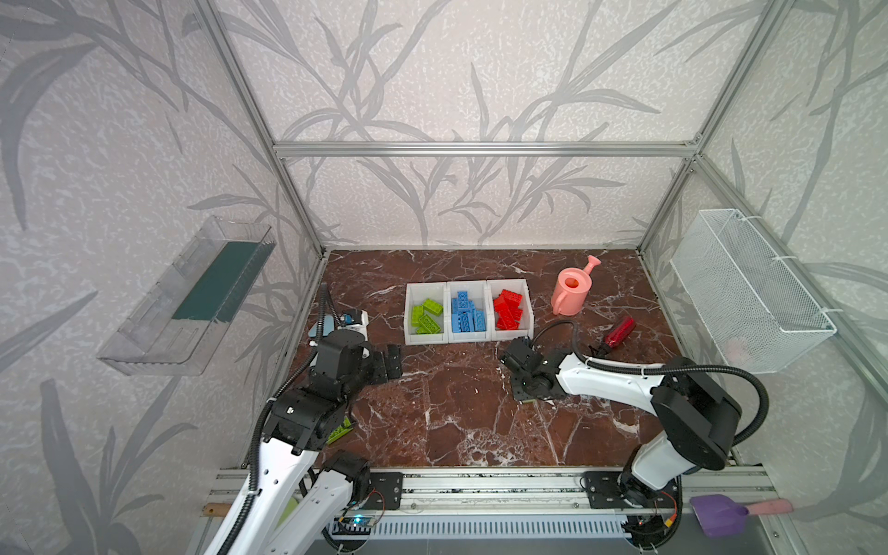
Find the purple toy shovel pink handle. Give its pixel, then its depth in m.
(719, 515), 0.715 m
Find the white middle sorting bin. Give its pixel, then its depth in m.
(475, 290), 1.063 m
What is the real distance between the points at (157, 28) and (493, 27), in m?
0.653
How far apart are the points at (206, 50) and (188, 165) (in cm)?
27.1
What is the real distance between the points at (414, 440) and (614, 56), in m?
1.036
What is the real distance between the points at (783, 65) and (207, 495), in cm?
156.0
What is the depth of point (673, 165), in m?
1.026
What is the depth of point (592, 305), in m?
1.072
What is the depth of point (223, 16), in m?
0.735
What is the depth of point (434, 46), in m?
0.791
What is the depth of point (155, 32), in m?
0.625
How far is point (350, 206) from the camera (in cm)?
113.3
